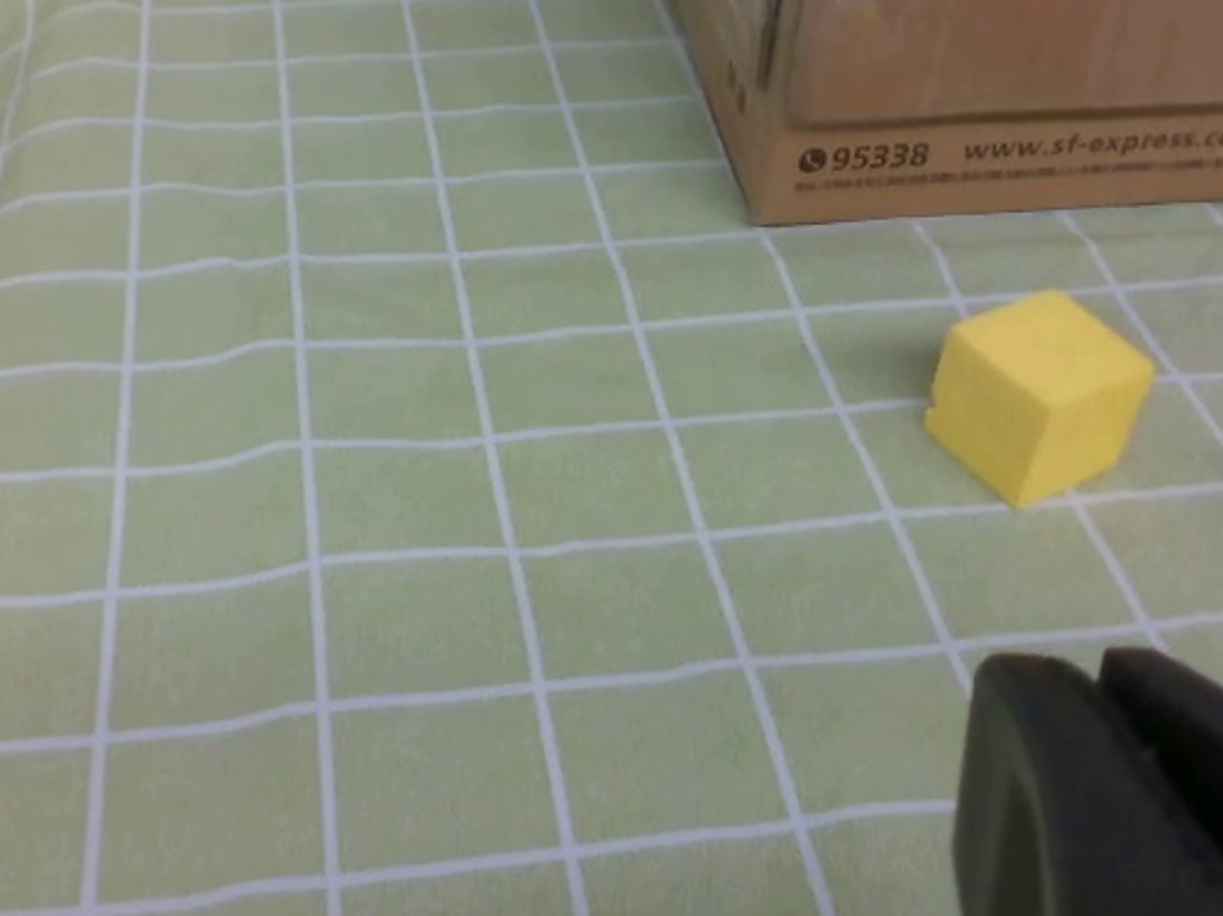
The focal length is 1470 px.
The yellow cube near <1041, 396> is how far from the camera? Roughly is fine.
Approximately 36 centimeters

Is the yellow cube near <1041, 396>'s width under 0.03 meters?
No

